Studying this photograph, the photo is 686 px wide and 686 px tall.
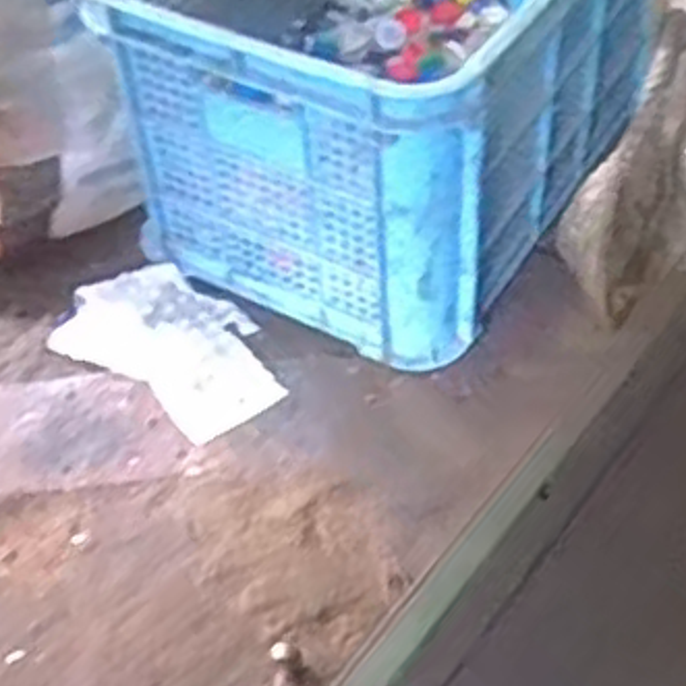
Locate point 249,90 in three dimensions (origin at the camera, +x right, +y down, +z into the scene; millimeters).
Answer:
(-70, -190, 879)

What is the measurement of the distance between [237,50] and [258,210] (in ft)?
0.589

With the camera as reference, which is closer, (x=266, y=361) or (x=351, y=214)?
(x=351, y=214)

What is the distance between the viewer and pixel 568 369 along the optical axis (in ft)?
3.326

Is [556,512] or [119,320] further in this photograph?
[119,320]

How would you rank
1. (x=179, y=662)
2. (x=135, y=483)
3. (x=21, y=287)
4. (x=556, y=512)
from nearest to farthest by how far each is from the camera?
(x=556, y=512), (x=179, y=662), (x=135, y=483), (x=21, y=287)

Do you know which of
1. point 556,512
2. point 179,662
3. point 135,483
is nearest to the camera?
point 556,512

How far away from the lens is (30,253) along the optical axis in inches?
43.86

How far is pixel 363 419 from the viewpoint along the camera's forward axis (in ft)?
3.284

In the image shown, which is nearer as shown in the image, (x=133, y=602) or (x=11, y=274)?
(x=133, y=602)

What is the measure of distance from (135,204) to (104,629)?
410 mm

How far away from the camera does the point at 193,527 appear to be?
93.6 cm

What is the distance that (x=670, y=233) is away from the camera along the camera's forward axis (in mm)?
924

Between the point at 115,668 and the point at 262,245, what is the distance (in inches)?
14.59

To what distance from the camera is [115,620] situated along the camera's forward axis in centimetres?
88.1

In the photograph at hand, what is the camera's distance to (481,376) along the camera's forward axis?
1.051 m

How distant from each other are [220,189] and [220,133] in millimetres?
71

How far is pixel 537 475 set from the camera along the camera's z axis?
13.95 inches

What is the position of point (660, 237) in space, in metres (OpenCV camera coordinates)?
(0.258, -0.086, 0.938)

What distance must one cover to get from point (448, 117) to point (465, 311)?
0.735 feet

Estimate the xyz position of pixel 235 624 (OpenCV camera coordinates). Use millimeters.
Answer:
(-79, 208, 878)

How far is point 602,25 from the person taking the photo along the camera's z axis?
995 millimetres

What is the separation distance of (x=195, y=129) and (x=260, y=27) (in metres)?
0.262
